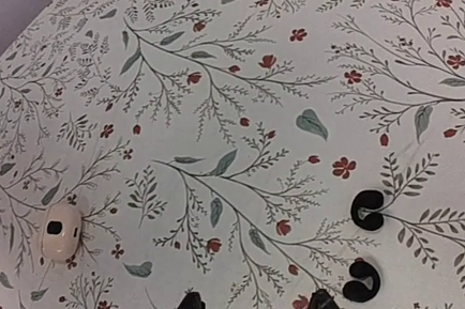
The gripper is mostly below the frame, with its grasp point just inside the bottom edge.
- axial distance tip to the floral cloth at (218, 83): 25.6 cm
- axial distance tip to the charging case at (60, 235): 14.4 cm
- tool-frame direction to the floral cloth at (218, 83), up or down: down
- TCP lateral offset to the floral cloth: left by 3.1 cm
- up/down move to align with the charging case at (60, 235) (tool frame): down by 12.2 cm
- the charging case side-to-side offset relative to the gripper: left by 16.5 cm
